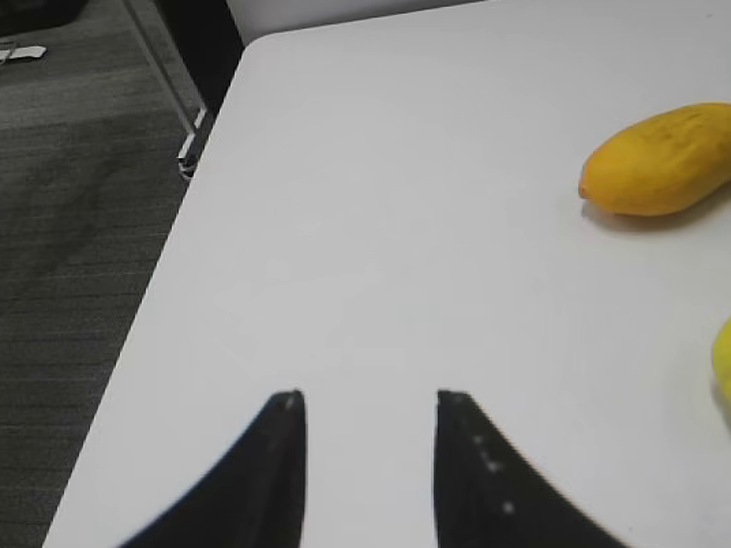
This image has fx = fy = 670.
Quick one: depth of point column 27, row 387, in cm?
Answer:
Approximately 135.6 cm
How far from point column 134, row 89 is point column 27, row 387, in cm?
Answer:
Approximately 97.5 cm
Please report the distance between the lens and point column 134, row 89. Measure in cm.
Answer:
Approximately 195.3 cm
How far does the camera sit from point column 318, row 413, in cm?
Answer:
Approximately 36.7 cm
